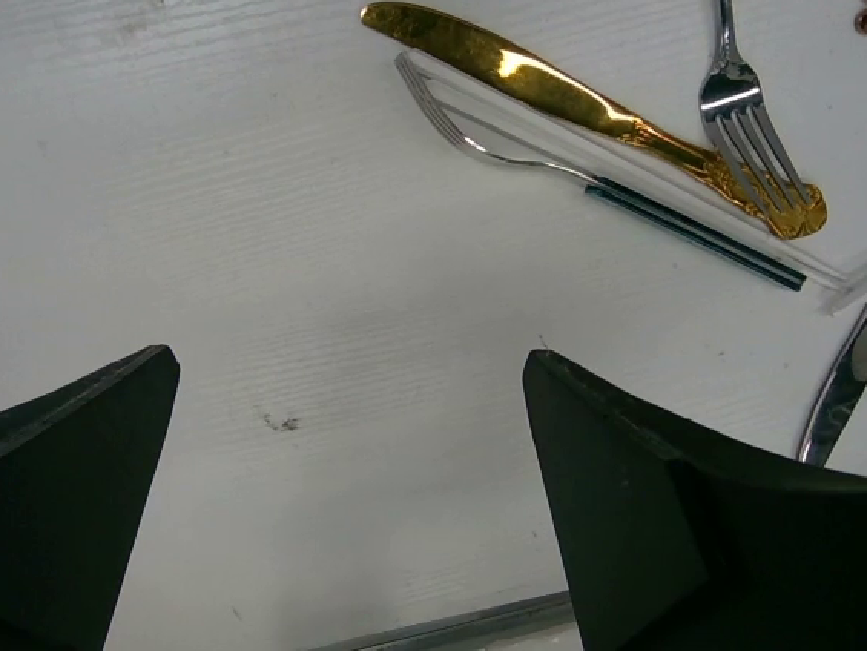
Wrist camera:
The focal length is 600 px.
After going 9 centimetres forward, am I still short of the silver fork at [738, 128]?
Yes.
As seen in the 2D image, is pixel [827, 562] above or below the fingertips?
Below.
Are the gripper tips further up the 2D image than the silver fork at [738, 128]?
No.
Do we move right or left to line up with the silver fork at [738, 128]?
Right.
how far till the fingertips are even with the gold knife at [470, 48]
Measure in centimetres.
Roughly 15 centimetres.
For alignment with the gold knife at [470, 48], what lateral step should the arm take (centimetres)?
5 centimetres right.
